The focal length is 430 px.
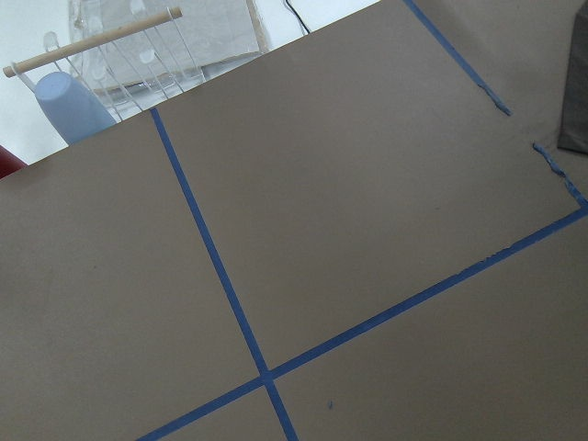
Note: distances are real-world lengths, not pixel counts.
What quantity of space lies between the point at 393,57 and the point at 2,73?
0.709 meters

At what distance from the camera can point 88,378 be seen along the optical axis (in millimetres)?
478

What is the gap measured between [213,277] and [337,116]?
0.264 m

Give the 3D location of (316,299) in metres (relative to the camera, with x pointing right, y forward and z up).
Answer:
(0.025, 0.479, -0.086)

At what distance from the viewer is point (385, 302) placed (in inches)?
18.46

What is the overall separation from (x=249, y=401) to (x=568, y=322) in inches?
13.37

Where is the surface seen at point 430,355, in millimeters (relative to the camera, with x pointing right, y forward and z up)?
(141, 444, -137)

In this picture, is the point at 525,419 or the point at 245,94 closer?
the point at 525,419

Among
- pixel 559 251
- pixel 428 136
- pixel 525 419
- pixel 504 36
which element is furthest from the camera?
pixel 504 36

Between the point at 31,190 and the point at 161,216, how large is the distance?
196mm

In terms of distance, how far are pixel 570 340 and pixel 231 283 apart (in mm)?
362

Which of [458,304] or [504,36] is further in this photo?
[504,36]

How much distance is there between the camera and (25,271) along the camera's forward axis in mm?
538

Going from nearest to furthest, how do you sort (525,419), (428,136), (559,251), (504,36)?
1. (525,419)
2. (559,251)
3. (428,136)
4. (504,36)

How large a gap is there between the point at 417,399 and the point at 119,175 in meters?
0.456

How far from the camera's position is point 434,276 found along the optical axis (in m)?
0.473

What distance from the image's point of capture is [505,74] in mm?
557

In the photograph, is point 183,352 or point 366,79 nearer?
point 183,352

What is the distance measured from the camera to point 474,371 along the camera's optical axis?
432 mm

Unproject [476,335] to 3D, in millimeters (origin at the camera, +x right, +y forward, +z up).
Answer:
(189, 445, -118)

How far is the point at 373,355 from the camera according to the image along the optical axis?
450 millimetres

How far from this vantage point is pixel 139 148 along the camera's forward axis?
586mm

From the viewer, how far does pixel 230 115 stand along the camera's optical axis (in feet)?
1.930
